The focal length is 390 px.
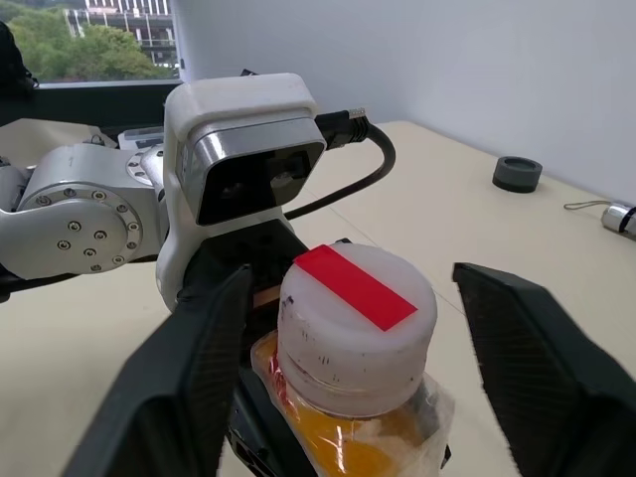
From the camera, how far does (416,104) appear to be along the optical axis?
2.863 feet

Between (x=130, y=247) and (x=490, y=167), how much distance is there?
0.646 m

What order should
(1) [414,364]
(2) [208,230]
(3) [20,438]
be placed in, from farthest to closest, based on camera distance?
1. (3) [20,438]
2. (2) [208,230]
3. (1) [414,364]

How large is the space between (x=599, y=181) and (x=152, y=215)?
0.658m

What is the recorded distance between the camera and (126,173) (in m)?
0.206

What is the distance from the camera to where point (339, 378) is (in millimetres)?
90

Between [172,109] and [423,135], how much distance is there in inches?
30.84

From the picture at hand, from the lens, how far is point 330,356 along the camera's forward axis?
8.9cm

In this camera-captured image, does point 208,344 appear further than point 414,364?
No

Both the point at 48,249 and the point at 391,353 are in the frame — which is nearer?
the point at 391,353

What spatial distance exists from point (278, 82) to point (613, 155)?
64.3 cm

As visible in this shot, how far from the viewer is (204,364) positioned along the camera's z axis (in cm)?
6.7

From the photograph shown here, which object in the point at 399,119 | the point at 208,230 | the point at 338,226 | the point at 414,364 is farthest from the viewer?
the point at 399,119

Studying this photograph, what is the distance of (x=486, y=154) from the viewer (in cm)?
74.6

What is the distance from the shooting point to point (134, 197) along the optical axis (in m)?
0.198

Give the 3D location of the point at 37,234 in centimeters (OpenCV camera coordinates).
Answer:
(-13.4, -0.3, 18.6)

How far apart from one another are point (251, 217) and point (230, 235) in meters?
0.012

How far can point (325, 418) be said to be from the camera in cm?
9.8

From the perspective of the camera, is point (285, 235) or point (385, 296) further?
point (285, 235)

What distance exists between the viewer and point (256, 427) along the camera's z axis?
109 mm

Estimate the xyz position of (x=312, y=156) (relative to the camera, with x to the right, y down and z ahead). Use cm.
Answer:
(-0.1, -2.8, 13.3)

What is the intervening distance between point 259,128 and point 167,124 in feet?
0.097

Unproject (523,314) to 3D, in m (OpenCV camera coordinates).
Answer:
(0.039, 0.014, 0.073)
